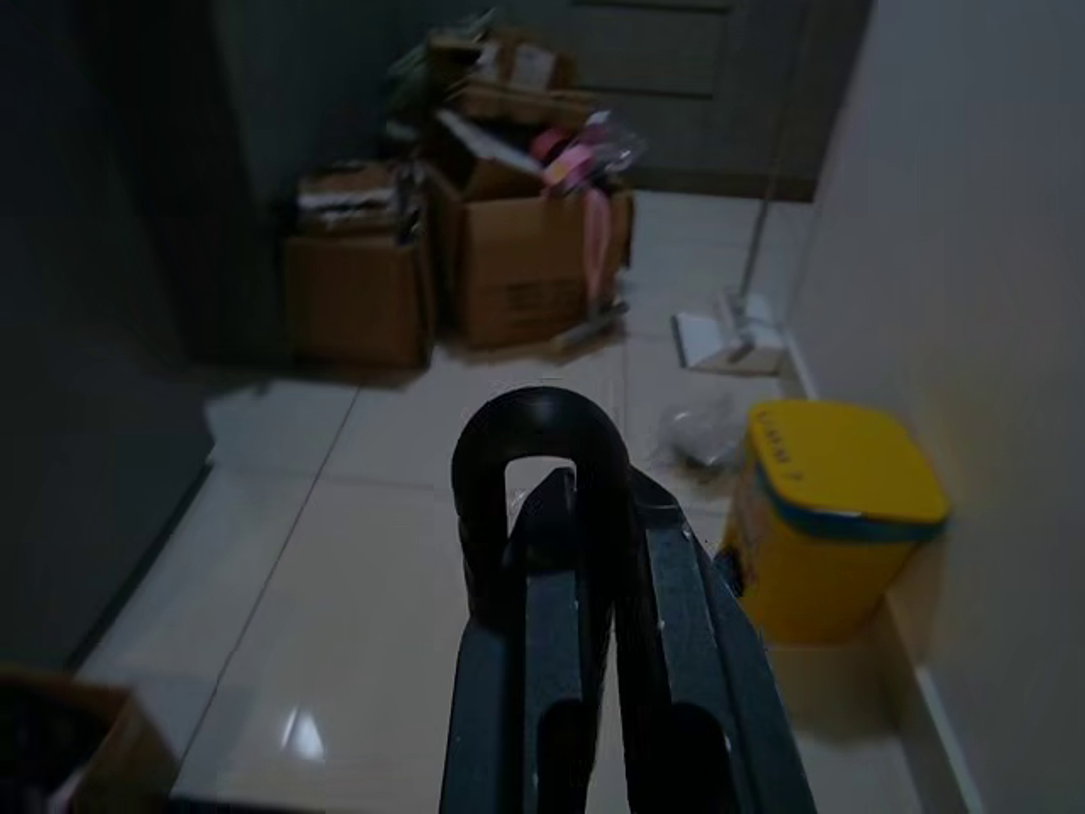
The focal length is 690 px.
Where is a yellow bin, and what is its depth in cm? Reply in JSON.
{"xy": [831, 535], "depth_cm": 80.6}
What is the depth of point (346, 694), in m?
0.855
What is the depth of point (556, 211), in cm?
129.2
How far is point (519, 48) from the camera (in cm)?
135.1
